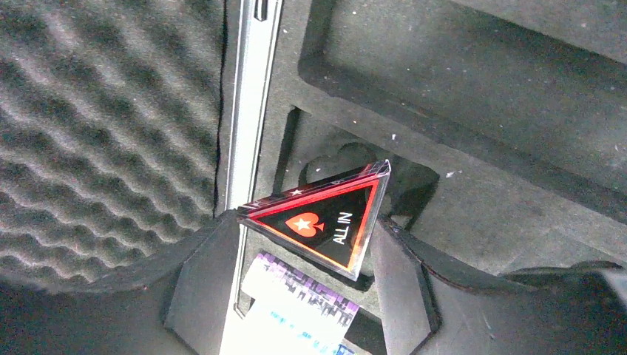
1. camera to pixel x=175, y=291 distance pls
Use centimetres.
about 7.2 cm
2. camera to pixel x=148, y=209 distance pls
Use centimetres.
about 18.6 cm
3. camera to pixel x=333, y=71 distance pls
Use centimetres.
about 13.1 cm
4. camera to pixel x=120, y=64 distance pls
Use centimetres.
about 12.9 cm
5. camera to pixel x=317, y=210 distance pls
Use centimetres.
about 13.8 cm
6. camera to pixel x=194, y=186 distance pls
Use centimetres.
about 18.4 cm
